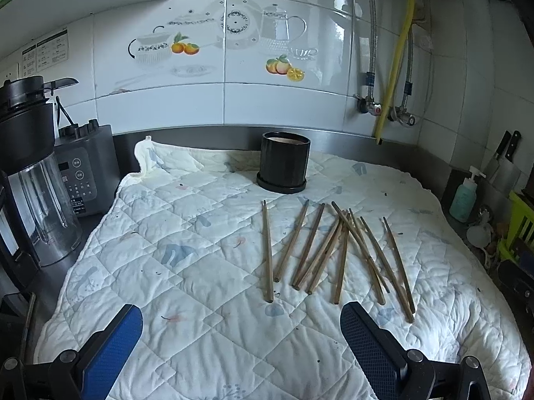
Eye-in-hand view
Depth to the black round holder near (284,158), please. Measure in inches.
~18 in.
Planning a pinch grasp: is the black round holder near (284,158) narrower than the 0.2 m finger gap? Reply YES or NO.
YES.
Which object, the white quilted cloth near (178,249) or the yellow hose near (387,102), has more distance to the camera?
The yellow hose.
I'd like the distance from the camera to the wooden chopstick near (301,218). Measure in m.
~0.41 m.
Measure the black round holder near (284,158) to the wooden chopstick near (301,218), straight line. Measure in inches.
~5 in.
